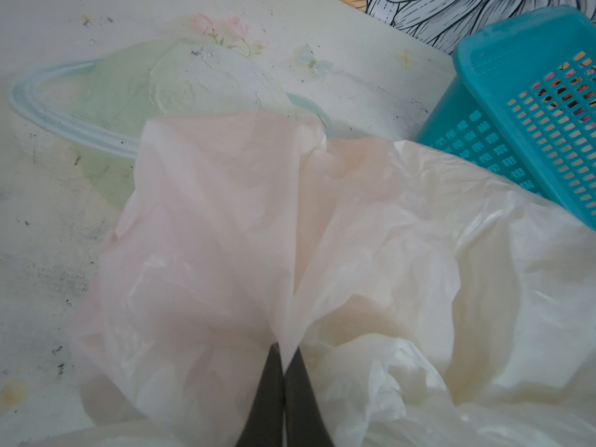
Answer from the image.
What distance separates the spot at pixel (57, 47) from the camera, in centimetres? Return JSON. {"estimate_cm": 20}
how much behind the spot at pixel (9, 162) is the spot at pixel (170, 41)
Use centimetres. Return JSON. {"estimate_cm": 7}
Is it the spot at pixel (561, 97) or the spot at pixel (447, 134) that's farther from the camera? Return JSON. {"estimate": "spot at pixel (561, 97)"}
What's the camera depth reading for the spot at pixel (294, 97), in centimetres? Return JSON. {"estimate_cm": 27}
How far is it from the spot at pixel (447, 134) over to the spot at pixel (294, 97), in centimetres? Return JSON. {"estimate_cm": 16}
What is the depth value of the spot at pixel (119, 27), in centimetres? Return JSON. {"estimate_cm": 23}
